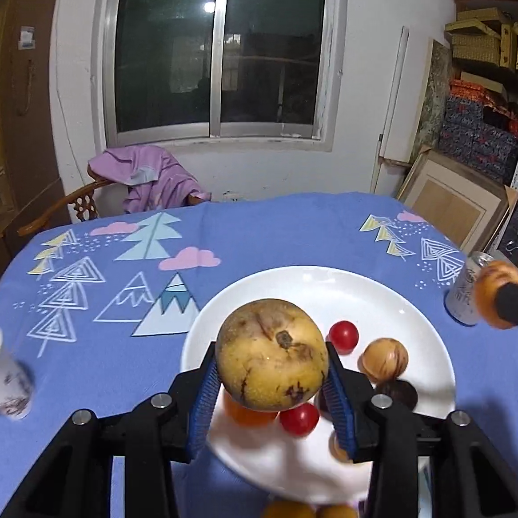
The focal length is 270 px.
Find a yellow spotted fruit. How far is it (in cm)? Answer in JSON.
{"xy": [270, 351], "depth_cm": 9.3}
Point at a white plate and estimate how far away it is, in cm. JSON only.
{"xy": [300, 469], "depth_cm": 17.0}
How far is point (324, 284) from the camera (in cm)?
32.5
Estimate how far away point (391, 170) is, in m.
1.384
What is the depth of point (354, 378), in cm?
9.1
